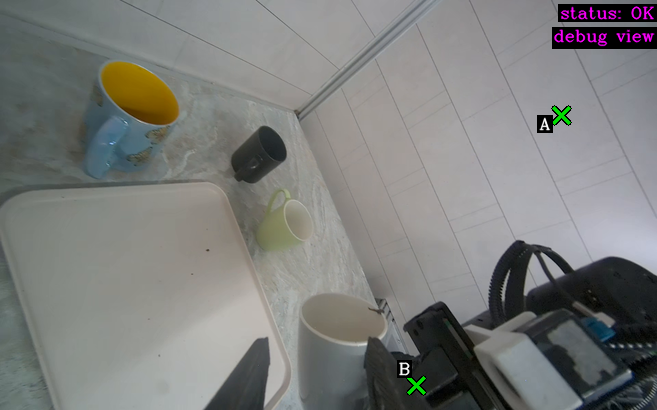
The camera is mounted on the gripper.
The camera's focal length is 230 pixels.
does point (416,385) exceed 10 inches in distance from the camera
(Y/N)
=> N
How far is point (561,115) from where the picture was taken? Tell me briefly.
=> From the lens, point (561,115) is about 21.9 inches away.
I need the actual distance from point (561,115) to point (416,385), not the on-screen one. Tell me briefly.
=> The segment joining point (561,115) and point (416,385) has a length of 28.9 inches.
